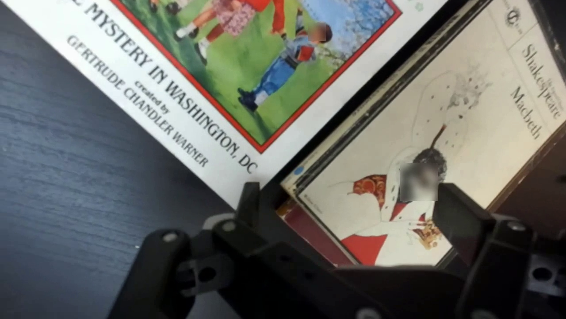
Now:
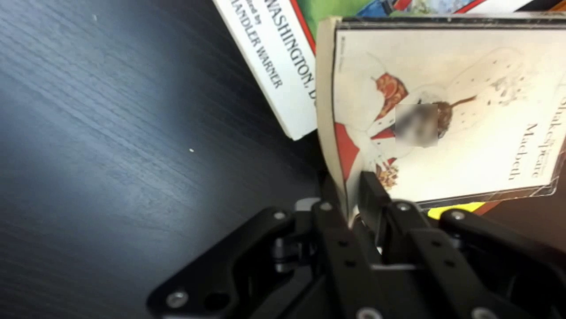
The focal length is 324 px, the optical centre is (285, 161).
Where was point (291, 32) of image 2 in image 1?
[202, 109]
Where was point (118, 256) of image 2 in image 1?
out of view
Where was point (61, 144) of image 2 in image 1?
out of view
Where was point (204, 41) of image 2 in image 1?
[120, 140]
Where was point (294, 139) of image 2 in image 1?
hidden
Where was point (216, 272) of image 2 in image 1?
on the gripper
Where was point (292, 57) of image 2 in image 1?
[211, 132]
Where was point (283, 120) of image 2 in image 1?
[221, 193]
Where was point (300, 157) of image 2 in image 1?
hidden
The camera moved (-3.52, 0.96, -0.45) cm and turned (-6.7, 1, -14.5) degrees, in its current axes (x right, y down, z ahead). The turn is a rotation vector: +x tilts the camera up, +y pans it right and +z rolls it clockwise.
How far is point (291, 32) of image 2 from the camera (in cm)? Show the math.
Same point in image 1: (202, 109)
Lens distortion: small
Corrected for the turn = (202, 109) rotated by (6.7, -1, 14.5) degrees = (215, 49)
Shift in x = 215 − 291 = -76 px
Pixels from centre = 215 − 285 = -70 px
Depth = (focal length × move right − pixels from centre × move ahead) ÷ shift = (324 × (-3.52) − (-70) × (-0.45)) ÷ (-76) = (-1140.48 − 31.5) ÷ (-76) = -1171.98 ÷ (-76) = 15.4 cm
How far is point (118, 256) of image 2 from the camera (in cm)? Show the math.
Same point in image 1: out of view, so can't triangulate
Estimated depth ≈ 18.5 cm
